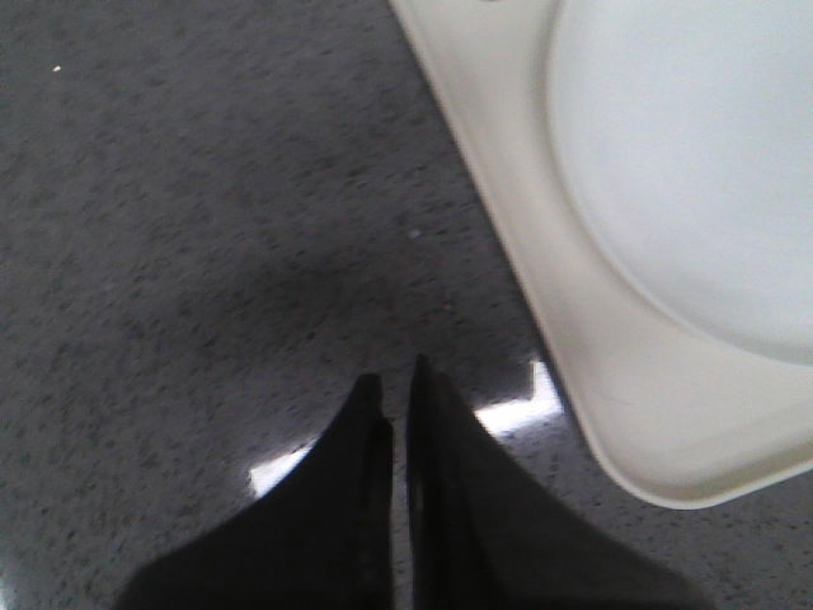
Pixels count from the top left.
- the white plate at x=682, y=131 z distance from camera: 0.230 m.
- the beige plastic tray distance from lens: 0.229 m.
